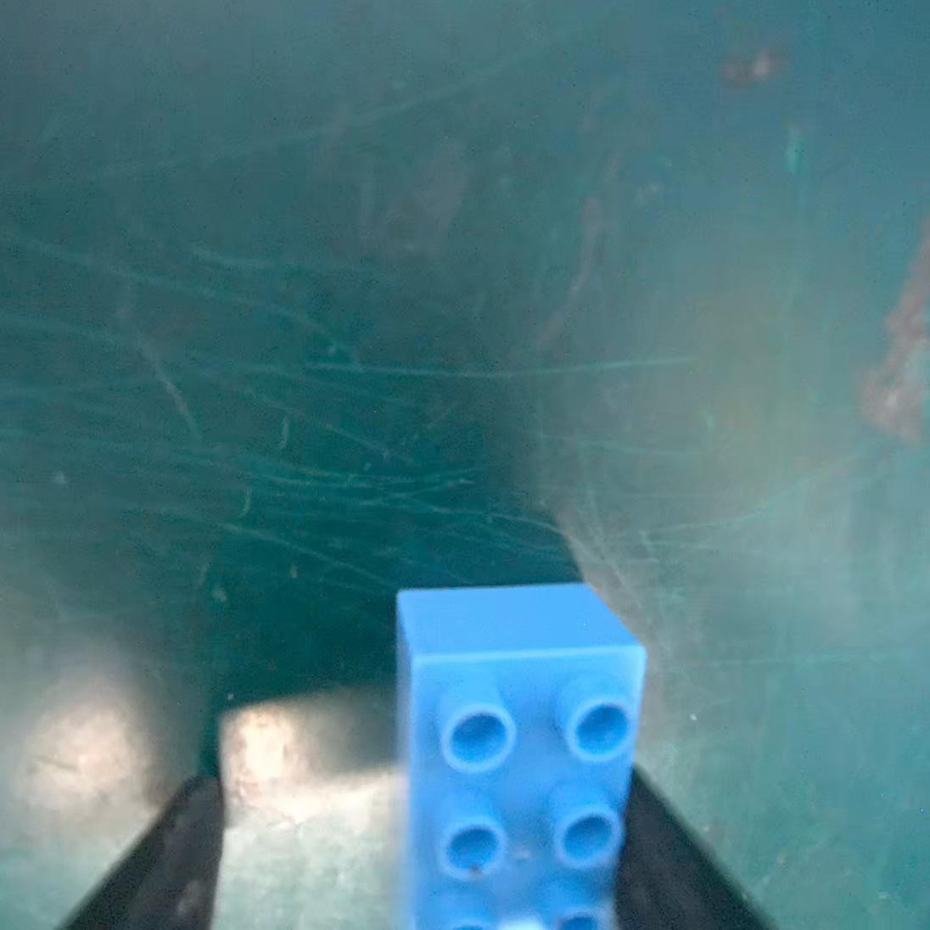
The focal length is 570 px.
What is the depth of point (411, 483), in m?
0.09
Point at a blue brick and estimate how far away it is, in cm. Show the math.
Position in the image: (518, 663)
Opposite edges: (400, 756), (633, 756)
Span in pixels = 633 − 400 = 233 px
Real span ≈ 3.0 cm
Distance from the camera = focal length × real span / span in pixels = 570 × 3.0 / 233 = 7.3 cm
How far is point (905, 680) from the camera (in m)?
0.11
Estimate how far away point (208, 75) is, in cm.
7.1
